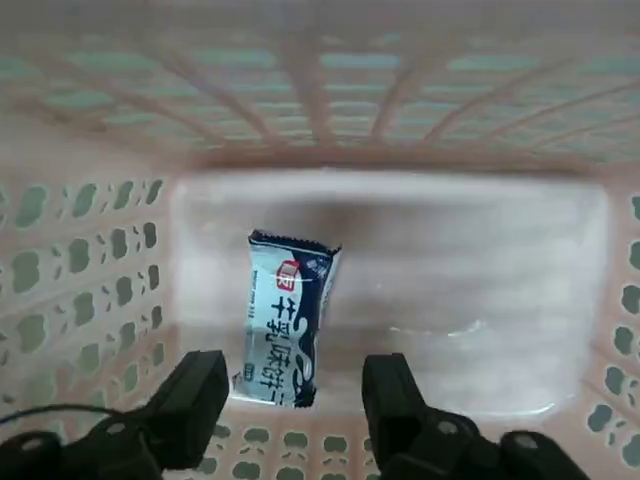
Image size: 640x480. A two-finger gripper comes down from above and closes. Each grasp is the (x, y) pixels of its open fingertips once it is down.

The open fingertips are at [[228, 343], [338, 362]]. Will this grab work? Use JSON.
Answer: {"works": true}

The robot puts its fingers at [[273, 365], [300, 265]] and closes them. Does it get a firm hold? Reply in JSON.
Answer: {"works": false, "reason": "too_narrow"}

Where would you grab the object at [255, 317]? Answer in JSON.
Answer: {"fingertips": [[232, 307], [341, 327]]}

